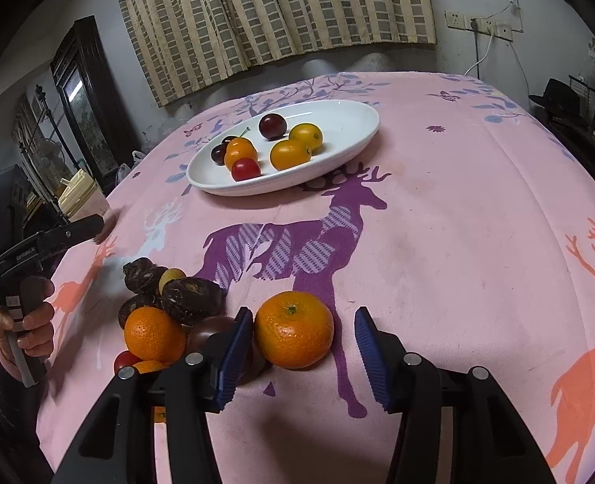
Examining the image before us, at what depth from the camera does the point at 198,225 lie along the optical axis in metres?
0.243

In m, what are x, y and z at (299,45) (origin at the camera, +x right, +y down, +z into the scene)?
(0.002, -0.839, 0.780)

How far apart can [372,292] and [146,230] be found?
11.56 inches

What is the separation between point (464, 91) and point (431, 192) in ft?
1.353

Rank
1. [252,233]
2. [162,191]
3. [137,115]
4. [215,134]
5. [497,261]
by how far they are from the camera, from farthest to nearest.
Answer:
1. [137,115]
2. [215,134]
3. [162,191]
4. [252,233]
5. [497,261]

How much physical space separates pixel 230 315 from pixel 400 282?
0.116 meters

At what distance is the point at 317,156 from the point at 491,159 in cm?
19.9

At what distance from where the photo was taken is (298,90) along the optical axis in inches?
20.93

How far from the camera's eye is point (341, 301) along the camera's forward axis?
14.3 centimetres

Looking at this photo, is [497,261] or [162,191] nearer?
[497,261]

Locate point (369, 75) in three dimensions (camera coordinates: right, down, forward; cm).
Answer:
(18.8, -44.5, 51.2)

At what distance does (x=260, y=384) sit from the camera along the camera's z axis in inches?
4.75

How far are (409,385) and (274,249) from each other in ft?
0.451

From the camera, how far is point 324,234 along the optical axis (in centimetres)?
18.4

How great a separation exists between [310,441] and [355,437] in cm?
2.3

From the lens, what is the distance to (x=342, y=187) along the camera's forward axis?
218 millimetres

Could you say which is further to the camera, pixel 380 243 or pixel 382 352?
pixel 380 243

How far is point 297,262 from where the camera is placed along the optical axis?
0.559ft

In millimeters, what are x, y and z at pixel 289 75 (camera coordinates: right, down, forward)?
(-43, -782, 939)

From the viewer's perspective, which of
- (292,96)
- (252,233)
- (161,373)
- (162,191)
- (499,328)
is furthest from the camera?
(292,96)

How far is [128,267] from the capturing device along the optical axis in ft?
0.661

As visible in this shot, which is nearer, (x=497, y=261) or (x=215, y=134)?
(x=497, y=261)

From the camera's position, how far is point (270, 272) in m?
0.174
